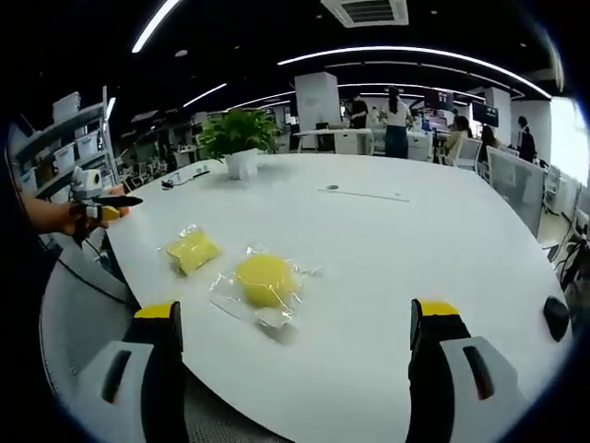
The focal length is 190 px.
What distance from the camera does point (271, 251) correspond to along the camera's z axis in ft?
1.197

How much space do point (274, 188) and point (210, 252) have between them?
0.377 m

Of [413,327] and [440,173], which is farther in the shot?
[440,173]

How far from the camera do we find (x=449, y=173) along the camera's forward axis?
69.3 cm

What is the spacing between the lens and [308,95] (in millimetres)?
4907

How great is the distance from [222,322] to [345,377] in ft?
0.575

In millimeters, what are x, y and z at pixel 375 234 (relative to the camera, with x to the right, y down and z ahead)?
(162, 35, 372)

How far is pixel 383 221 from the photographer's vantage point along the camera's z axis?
0.412 m

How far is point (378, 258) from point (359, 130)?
3077mm

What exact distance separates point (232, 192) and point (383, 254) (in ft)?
1.909

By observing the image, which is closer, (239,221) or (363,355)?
(363,355)

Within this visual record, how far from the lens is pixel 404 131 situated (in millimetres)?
2209

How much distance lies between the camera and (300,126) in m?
5.401

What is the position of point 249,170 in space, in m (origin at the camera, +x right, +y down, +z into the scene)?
(-0.212, -0.215, 0.842)

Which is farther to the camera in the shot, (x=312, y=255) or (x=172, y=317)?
(x=312, y=255)

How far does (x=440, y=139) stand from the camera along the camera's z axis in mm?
2302

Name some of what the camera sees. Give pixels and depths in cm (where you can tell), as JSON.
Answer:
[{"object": "thin cable", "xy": [364, 195]}, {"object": "round block", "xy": [265, 279], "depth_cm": 24.6}, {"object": "table", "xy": [415, 240], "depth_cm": 33.4}, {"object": "potted plant", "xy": [238, 140], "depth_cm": 75.1}, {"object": "square block", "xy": [191, 250], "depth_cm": 33.0}]

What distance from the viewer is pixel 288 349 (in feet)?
0.625
